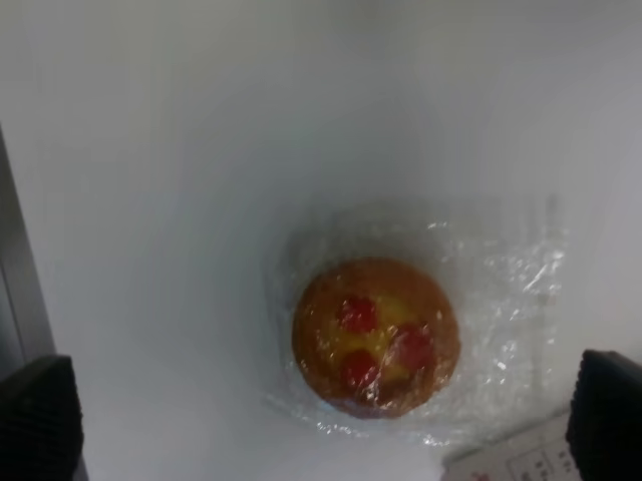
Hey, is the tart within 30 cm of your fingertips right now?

Yes.

